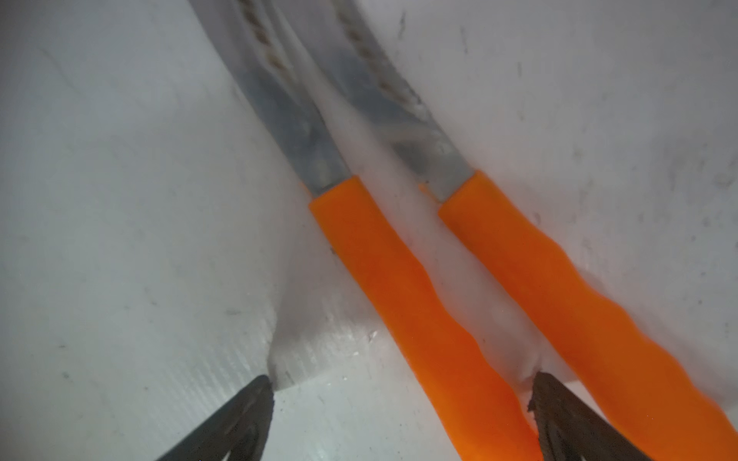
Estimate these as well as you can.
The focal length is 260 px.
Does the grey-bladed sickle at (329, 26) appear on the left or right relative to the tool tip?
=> left
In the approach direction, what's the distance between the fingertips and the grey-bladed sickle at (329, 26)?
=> 1.3 centimeters
